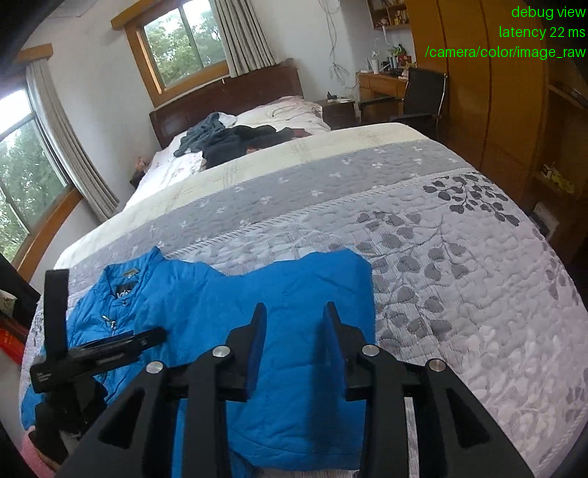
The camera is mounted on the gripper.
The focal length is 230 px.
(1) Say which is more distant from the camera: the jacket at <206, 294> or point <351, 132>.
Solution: It's point <351, 132>.
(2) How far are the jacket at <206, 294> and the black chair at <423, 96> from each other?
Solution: Best guess: 176.3 centimetres.
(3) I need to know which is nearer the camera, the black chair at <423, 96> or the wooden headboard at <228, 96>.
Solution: the black chair
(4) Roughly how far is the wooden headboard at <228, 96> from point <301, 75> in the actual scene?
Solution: Looks like 86.6 centimetres.
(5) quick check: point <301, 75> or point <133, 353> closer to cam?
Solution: Point <133, 353>.
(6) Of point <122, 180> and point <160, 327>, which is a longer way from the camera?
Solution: Point <122, 180>, it's more distant.
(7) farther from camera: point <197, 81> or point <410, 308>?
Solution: Looks like point <197, 81>.
